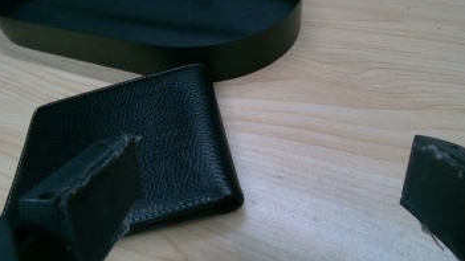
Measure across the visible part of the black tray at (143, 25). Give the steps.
Actual span ≈ 24.3 cm
Opposite edges: (1, 28), (298, 28)
Apparent span = 298 - 1 = 297 px
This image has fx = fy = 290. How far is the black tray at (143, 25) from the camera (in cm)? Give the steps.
Distance from the camera = focal length * actual span / apparent span = 290 * 24.3 / 297 = 23.7 cm
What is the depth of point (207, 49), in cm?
17.9
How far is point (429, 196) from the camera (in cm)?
8.0
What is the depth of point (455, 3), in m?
0.245
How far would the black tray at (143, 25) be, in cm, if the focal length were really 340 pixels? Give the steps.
Distance from the camera = focal length * actual span / apparent span = 340 * 24.3 / 297 = 27.8 cm
